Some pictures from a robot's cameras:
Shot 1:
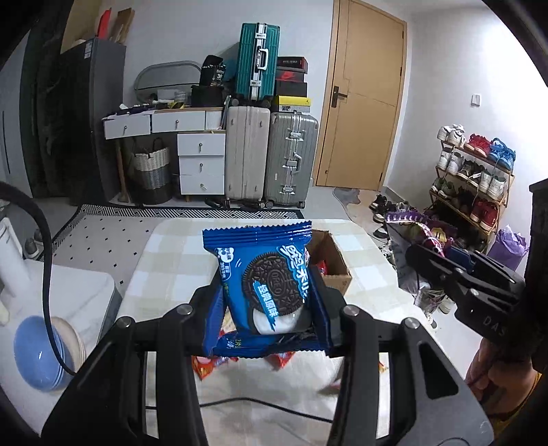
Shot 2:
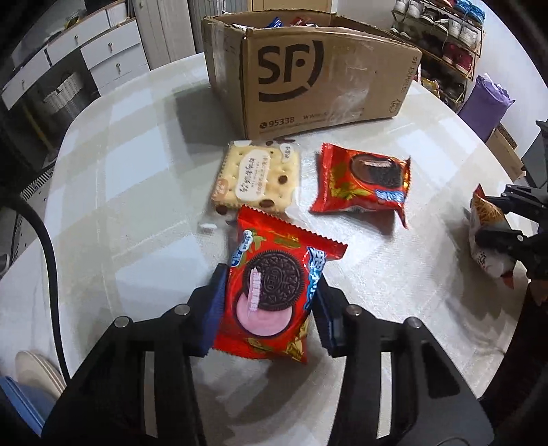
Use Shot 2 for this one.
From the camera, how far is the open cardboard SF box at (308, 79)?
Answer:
0.5 ft
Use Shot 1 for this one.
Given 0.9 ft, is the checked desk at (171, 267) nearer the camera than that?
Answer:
No
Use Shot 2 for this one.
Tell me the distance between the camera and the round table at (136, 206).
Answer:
0.6 ft
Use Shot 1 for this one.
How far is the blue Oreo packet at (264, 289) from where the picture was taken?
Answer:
0.3 ft
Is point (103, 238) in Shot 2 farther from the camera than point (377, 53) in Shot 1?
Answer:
No
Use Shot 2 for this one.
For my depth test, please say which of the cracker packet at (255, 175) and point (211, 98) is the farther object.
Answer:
Point (211, 98)
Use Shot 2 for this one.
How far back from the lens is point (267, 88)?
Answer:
0.5 ft
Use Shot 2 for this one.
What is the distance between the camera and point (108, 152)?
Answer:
0.7 ft
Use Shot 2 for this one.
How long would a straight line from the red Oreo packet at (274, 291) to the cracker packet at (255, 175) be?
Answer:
0.3 ft
